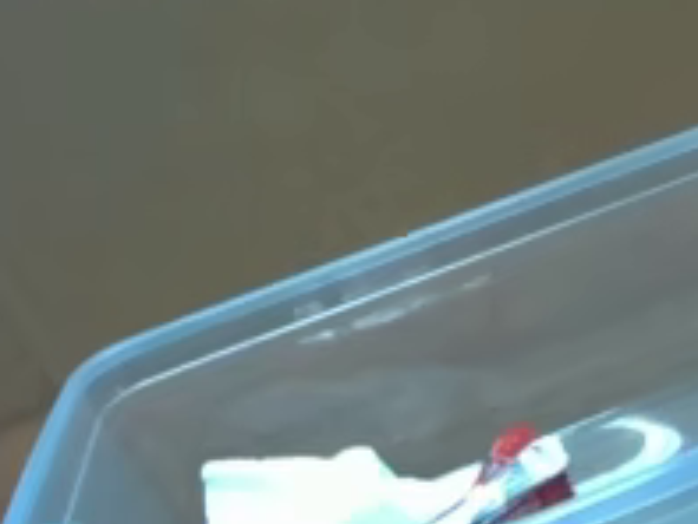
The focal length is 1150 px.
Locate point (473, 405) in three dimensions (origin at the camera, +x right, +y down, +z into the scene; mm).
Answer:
(49, 56, 453)

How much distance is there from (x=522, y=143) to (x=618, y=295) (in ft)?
0.657

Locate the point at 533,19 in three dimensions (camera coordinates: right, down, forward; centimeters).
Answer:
(9.7, -12.8, 59.7)

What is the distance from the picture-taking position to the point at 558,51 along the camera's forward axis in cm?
60.5

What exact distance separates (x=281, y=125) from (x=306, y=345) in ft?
0.676

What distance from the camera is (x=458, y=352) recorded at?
44.3cm

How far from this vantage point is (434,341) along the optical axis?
44.0cm

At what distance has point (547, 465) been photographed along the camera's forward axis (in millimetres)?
390

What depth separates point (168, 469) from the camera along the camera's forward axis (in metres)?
0.435

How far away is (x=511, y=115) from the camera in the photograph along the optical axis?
61.6cm

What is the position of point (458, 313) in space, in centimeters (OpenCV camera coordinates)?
(4.2, 1.9, 43.7)

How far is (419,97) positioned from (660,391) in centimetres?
22.8

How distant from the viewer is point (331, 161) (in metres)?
0.622

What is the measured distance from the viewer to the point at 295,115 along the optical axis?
0.611 meters

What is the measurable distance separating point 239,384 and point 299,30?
0.741 ft

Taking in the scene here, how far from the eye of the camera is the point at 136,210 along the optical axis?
62.8 cm
